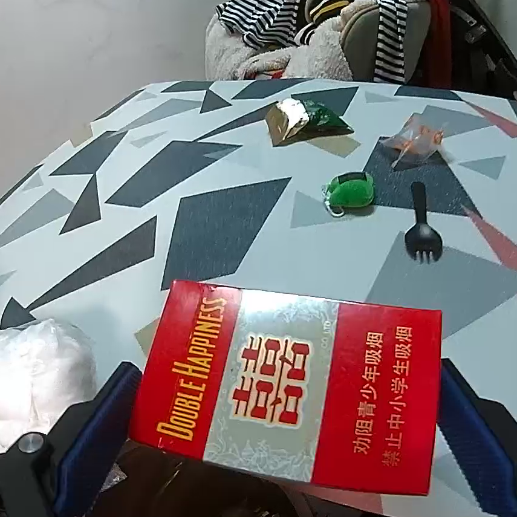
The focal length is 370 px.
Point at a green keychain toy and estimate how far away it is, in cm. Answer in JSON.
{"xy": [351, 189], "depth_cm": 29.9}
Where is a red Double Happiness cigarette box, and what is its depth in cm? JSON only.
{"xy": [321, 391], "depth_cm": 9.6}
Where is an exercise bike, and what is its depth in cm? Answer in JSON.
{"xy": [485, 66], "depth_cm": 92.0}
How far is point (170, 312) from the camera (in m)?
0.114
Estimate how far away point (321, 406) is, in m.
0.094
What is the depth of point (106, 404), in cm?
8.5
